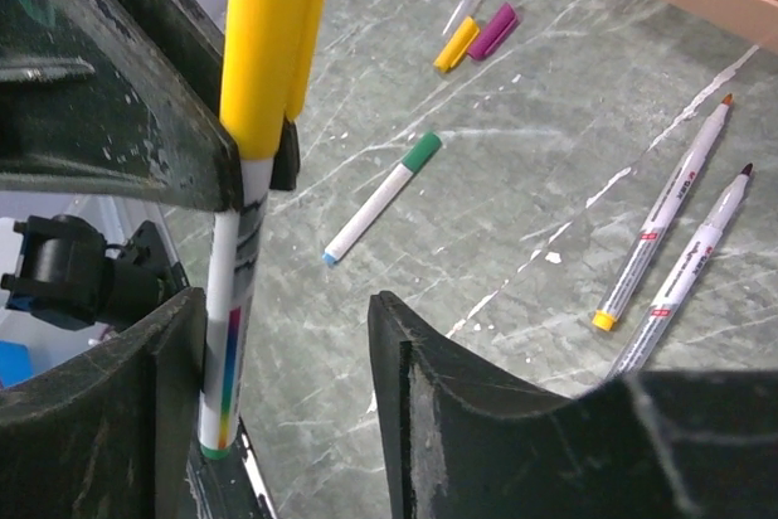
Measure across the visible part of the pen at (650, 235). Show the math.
Actual size ≈ 13.6 cm
Opposite edges: (600, 328), (727, 95)
Size in pixels = √((727 - 600)² + (328 - 95)²) = 265 px
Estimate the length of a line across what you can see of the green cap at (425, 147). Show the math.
Actual size ≈ 3.0 cm
Opposite edges: (407, 168), (436, 136)
Size in pixels = √((436 - 407)² + (168 - 136)²) = 43 px
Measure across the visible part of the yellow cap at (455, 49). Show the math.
Actual size ≈ 4.2 cm
Opposite edges: (440, 71), (475, 21)
Size in pixels = √((475 - 440)² + (71 - 21)²) = 61 px
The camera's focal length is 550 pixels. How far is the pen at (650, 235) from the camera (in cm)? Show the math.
Distance from the camera = focal length · actual size / size in pixels = 550 · 13.6 / 265 = 28.2 cm
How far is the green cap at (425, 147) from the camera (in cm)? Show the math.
Distance from the camera = focal length · actual size / size in pixels = 550 · 3.0 / 43 = 38.4 cm
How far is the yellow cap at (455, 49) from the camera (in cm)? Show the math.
Distance from the camera = focal length · actual size / size in pixels = 550 · 4.2 / 61 = 37.9 cm
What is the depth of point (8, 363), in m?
0.68
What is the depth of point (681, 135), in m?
0.29
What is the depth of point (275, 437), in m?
0.41
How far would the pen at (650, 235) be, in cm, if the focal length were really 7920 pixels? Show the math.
Distance from the camera = focal length · actual size / size in pixels = 7920 · 13.6 / 265 = 406.5 cm
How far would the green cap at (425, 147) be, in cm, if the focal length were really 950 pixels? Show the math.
Distance from the camera = focal length · actual size / size in pixels = 950 · 3.0 / 43 = 66.3 cm
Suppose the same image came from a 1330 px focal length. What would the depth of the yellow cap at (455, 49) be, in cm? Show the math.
Distance from the camera = focal length · actual size / size in pixels = 1330 · 4.2 / 61 = 91.6 cm
